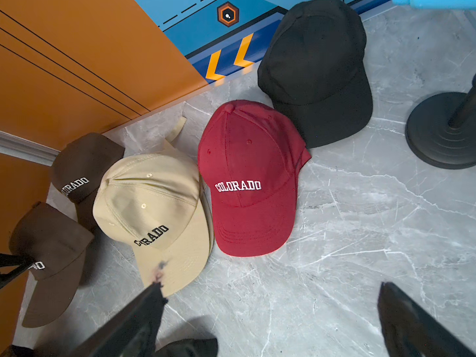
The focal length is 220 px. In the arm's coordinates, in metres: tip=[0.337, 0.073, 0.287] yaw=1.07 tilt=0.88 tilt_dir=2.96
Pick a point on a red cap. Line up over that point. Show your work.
Red cap: pixel (249, 176)
Going straight down, the gripper lands at: (336, 270)
Offset right in the picture ≈ -0.107 m
Offset up in the picture ≈ 0.125 m
Picture right, in the arm's axes = (cos(yaw), sin(yaw)) = (cos(1.07), sin(1.07)) = (0.480, 0.877)
Picture up, in the arm's axes = (-sin(yaw), cos(yaw)) = (-0.877, 0.480)
Move = offset right × picture right + offset up × picture up = -0.107 × (0.480, 0.877) + 0.125 × (-0.877, 0.480) = (-0.161, -0.034) m
Target = tip + move = (0.337, 0.073) + (-0.161, -0.034) = (0.176, 0.039) m
Distance to move = √((-0.161)² + (-0.034)²) = 0.165 m
Already lined up (within 0.02 m)? 0.165 ≥ 0.02, so no
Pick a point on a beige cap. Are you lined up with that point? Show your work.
Beige cap: pixel (155, 202)
Going straight down, the gripper lands at: (336, 270)
Offset right in the picture ≈ -0.290 m
Offset up in the picture ≈ 0.100 m
Picture right, in the arm's axes = (cos(yaw), sin(yaw)) = (cos(1.07), sin(1.07)) = (0.480, 0.877)
Picture up, in the arm's axes = (-sin(yaw), cos(yaw)) = (-0.877, 0.480)
Move = offset right × picture right + offset up × picture up = -0.290 × (0.480, 0.877) + 0.100 × (-0.877, 0.480) = (-0.227, -0.206) m
Target = tip + move = (0.337, 0.073) + (-0.227, -0.206) = (0.110, -0.133) m
Distance to move = √((-0.227)² + (-0.206)²) = 0.307 m
Lined up (within 0.02 m)? 0.307 ≥ 0.02, so no
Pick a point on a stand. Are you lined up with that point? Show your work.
Stand: pixel (452, 131)
Going straight down, the gripper lands at: (336, 270)
Offset right in the picture ≈ 0.183 m
Offset up in the picture ≈ 0.178 m
Picture right, in the arm's axes = (cos(yaw), sin(yaw)) = (cos(1.07), sin(1.07)) = (0.480, 0.877)
Picture up, in the arm's axes = (-sin(yaw), cos(yaw)) = (-0.877, 0.480)
Move = offset right × picture right + offset up × picture up = 0.183 × (0.480, 0.877) + 0.178 × (-0.877, 0.480) = (-0.068, 0.246) m
Target = tip + move = (0.337, 0.073) + (-0.068, 0.246) = (0.269, 0.319) m
Distance to move = √((-0.068)² + 0.246²) = 0.255 m
Lined up (within 0.02 m)? 0.255 ≥ 0.02, so no
